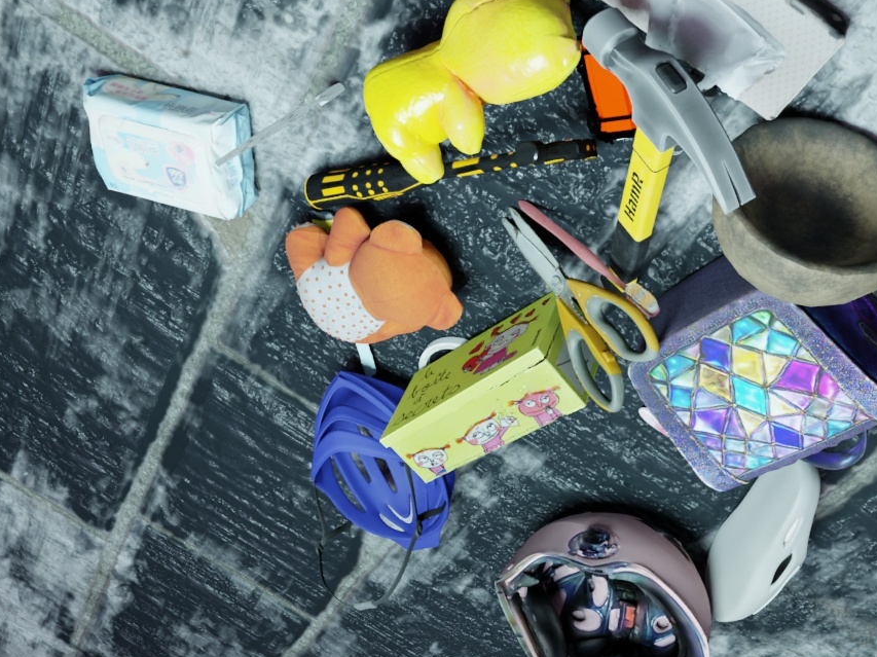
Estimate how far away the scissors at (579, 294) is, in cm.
87.6
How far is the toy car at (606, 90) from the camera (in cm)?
78.0
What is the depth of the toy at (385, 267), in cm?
95.7
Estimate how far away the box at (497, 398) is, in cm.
96.2
